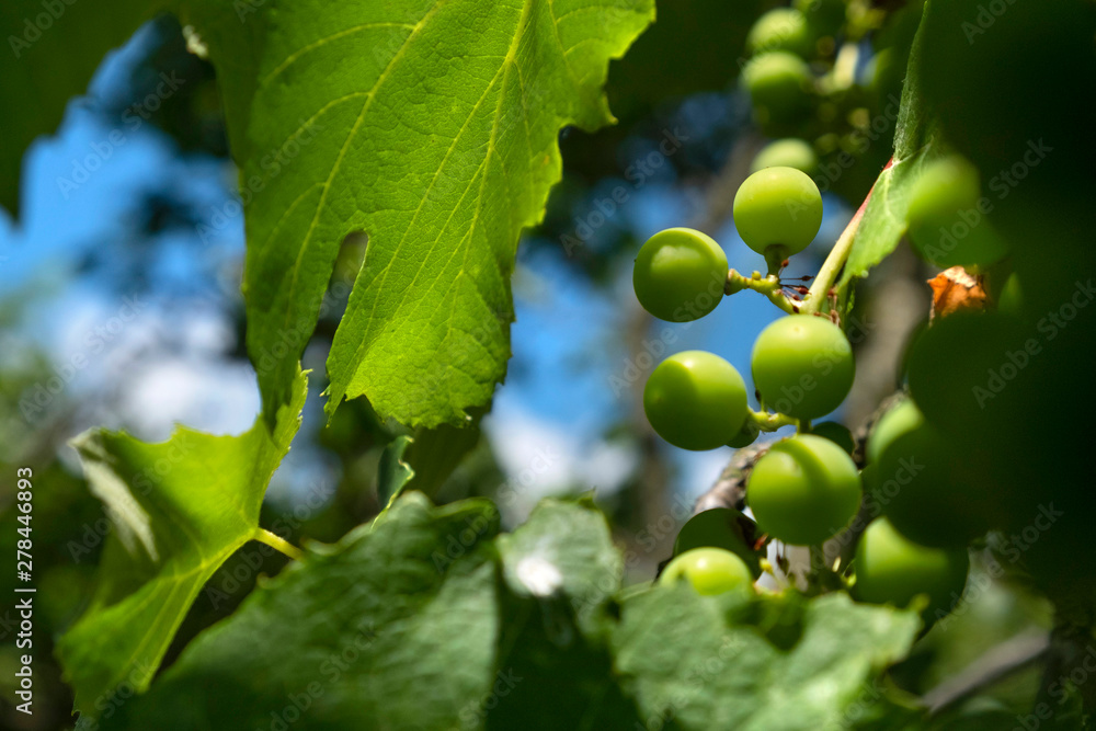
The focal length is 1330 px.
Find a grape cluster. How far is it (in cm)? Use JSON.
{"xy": [798, 397], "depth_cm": 15.7}
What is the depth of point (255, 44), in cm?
18.5
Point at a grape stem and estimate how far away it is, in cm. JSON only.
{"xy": [835, 260], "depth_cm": 16.6}
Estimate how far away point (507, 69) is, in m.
0.21
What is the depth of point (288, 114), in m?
0.19
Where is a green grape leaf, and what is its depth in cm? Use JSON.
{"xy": [163, 540], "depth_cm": 18.4}
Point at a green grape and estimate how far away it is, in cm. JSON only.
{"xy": [932, 490], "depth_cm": 14.5}
